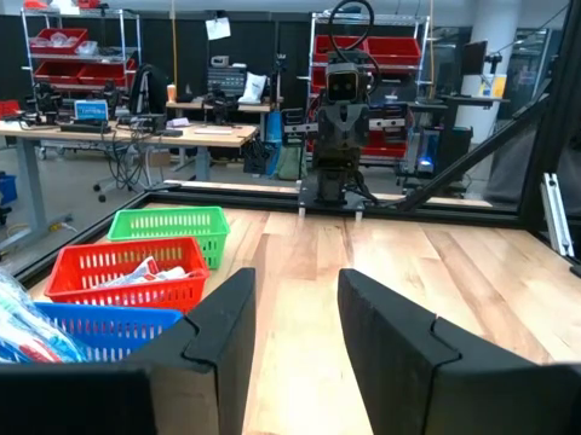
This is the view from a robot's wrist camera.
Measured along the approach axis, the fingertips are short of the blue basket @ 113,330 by 18.8 cm.
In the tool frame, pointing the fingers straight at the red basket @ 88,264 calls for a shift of 21.7 cm to the left and 14.9 cm down.
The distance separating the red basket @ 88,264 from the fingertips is 41.2 cm.
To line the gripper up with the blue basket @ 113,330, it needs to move 14.1 cm to the left.
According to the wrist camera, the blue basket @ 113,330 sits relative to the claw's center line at 14.9 cm down.
